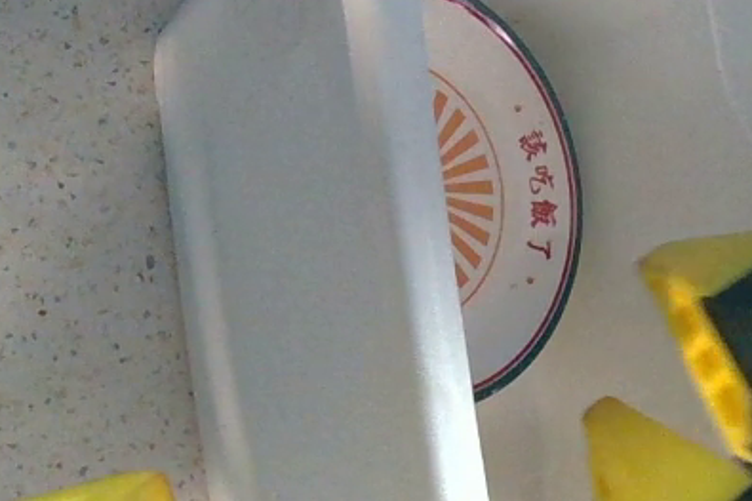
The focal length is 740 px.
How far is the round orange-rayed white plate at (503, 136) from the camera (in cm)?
33.2
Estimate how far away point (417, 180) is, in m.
0.143
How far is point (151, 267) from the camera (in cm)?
28.1
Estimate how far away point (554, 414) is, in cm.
40.4
